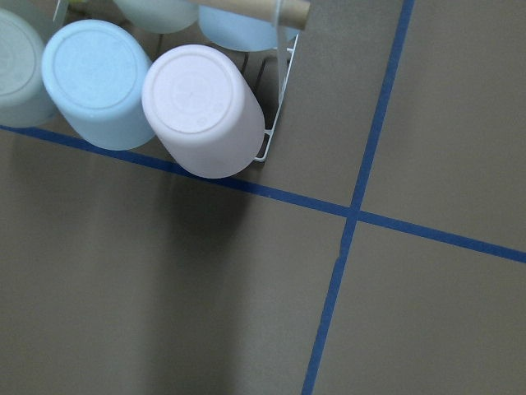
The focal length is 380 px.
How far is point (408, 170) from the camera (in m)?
0.359
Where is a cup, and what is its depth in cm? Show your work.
Position in the image: (203, 113)
Edges: (159, 139), (246, 84)
Apparent span = sqrt((246 - 159)**2 + (139 - 84)**2) = 103 px
Physical span ~ 5.7 cm
Depth = focal length * physical span / apparent span = 380 * 5.7 / 103 = 21.0 cm
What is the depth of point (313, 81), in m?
0.363
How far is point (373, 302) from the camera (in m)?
0.360
